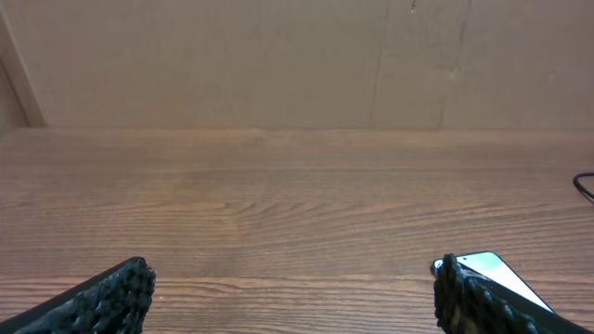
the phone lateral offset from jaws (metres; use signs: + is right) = 0.193
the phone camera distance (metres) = 0.309
